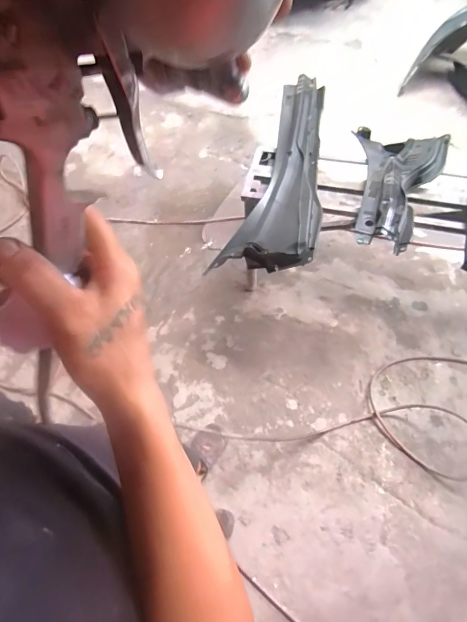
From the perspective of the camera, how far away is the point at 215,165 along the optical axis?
1.96 meters

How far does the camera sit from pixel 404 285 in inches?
62.45

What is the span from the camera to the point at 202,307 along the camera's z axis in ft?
5.36

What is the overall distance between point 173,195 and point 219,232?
34.9 cm

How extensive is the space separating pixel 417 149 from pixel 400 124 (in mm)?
924

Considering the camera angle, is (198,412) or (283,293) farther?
(283,293)

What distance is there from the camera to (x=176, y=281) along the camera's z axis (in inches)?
66.22

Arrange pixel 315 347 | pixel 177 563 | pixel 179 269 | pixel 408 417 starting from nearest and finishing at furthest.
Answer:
pixel 177 563, pixel 408 417, pixel 315 347, pixel 179 269

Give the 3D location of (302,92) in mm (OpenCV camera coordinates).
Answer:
(259, -819, 1345)

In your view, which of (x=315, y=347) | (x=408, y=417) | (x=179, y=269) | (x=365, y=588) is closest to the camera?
(x=365, y=588)

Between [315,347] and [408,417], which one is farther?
[315,347]

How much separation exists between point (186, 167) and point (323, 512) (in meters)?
1.73

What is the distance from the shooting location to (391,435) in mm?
1311

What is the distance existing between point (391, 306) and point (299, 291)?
396mm

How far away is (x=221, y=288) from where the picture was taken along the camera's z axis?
1662 millimetres

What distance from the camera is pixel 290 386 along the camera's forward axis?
144.0 cm

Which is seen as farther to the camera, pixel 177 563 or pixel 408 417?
pixel 408 417

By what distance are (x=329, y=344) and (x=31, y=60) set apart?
1.44 metres

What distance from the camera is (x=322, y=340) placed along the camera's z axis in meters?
1.50

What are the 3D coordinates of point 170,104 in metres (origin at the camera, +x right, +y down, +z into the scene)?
(-0.383, -1.253, 2.184)

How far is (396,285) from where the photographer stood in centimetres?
158.4

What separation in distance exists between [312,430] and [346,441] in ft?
0.41

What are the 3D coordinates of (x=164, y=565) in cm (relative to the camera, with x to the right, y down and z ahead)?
(-4.9, 18.0, 25.5)
